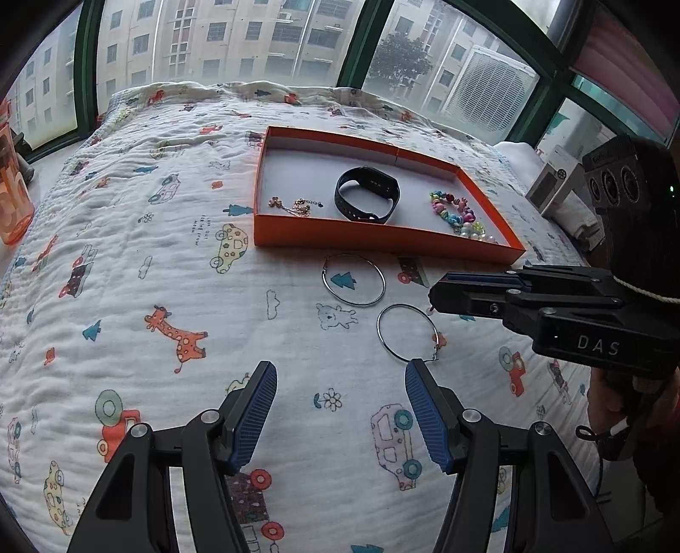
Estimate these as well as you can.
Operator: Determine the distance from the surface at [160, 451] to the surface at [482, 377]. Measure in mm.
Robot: Approximately 204mm.
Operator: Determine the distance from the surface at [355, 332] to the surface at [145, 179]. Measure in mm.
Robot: Approximately 273mm.
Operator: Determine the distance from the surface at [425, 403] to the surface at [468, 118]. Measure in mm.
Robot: Approximately 830mm.
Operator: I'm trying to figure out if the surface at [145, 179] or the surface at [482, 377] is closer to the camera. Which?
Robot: The surface at [482, 377] is in front.
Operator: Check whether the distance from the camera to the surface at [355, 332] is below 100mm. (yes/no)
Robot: No.
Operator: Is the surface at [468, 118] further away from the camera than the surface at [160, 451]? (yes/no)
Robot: Yes.
